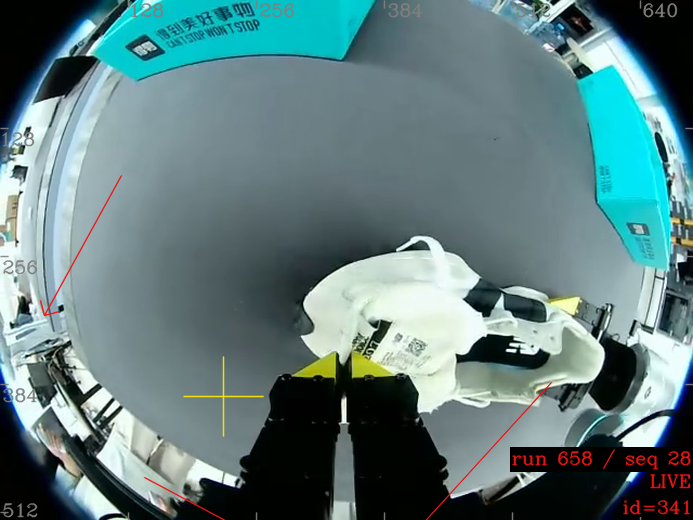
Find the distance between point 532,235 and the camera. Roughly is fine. 19 cm
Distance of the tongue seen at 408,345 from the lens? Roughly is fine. 12 cm
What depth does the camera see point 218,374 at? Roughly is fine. 22 cm
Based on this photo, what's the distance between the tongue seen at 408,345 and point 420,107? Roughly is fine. 21 cm
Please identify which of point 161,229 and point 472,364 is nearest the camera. point 472,364
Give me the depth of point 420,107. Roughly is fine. 18 cm
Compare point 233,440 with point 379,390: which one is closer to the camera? point 379,390
